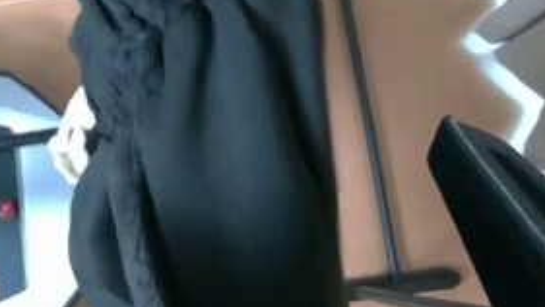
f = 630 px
**Please tell me the depth of the spot at 390,152 as seen from the camera. Report lengths in m. Format: JSON**
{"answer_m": 1.25}

**Please tell me the depth of the spot at 452,63 as seen from the camera. Report lengths in m. Format: JSON**
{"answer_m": 1.28}

**Please tell me the depth of the spot at 481,43 as seen from the camera. Report lengths in m. Format: JSON**
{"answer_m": 1.29}

**Please tell me the depth of the spot at 35,115 as seen from the camera. Report lengths in m. Format: JSON**
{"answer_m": 0.96}

